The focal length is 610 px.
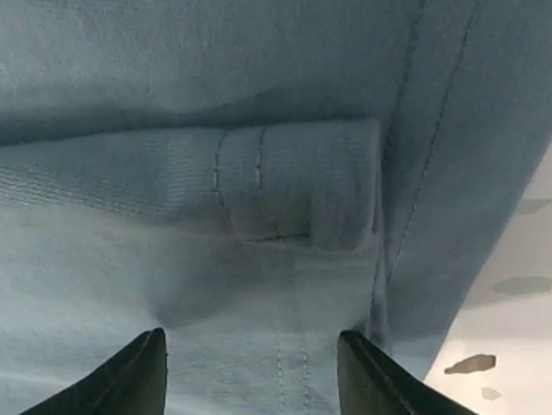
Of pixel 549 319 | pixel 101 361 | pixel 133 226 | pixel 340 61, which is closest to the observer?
pixel 340 61

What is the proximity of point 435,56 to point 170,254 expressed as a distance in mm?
65

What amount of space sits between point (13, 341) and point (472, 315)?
120 millimetres

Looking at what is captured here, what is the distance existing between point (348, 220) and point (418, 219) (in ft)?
0.048

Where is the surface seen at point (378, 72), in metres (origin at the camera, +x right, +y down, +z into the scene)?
(0.015, -0.019, 0.090)

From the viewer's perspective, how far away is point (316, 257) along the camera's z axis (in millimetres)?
119

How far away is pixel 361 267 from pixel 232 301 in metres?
0.032

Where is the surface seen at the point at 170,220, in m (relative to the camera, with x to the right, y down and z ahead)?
(-0.019, 0.003, 0.110)

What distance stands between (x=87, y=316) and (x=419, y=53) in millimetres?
103

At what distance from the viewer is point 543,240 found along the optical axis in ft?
0.378

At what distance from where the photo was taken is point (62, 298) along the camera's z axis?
142mm

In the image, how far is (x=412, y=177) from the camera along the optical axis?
0.343 feet

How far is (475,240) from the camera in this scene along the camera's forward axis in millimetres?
115

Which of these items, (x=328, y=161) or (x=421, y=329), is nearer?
(x=328, y=161)

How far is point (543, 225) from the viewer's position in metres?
0.112

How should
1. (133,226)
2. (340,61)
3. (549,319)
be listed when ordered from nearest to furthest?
1. (340,61)
2. (133,226)
3. (549,319)

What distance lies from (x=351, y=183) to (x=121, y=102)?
0.040m

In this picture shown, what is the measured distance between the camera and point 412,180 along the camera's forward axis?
0.105 metres

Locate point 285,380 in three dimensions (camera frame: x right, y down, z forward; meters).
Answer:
(0.003, 0.047, 0.162)

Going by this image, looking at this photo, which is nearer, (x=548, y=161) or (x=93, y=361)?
(x=548, y=161)

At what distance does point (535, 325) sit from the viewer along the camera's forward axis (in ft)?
0.457

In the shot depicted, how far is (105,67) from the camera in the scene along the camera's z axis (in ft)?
0.311

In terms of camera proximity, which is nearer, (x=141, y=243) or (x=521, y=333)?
(x=141, y=243)
